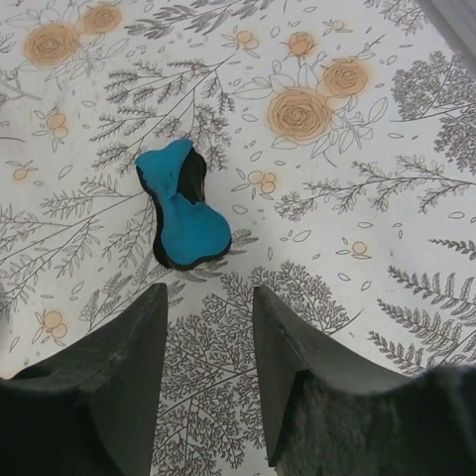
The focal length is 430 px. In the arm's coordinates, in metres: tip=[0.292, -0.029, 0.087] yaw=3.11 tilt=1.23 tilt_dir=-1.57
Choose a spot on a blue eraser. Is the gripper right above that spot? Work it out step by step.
Blue eraser: pixel (185, 210)
Spot straight below the gripper: (223, 329)
Gap right in the image ~ -0.018 m
Gap up in the image ~ 0.057 m
Image right, in the arm's axes = (cos(yaw), sin(yaw)) = (cos(3.11), sin(3.11)) = (-1.000, 0.032)
Image up, in the arm's axes = (-sin(yaw), cos(yaw)) = (-0.032, -1.000)
Move = gap right * image right + gap up * image up = -0.018 * (-1.000, 0.032) + 0.057 * (-0.032, -1.000) = (0.016, -0.058) m
Target = tip + move = (0.292, -0.029) + (0.016, -0.058) = (0.308, -0.087) m
Distance to move = sqrt(0.016**2 + (-0.058)**2) = 0.060 m
Lined up (within 0.02 m)? 0.060 >= 0.02, so no
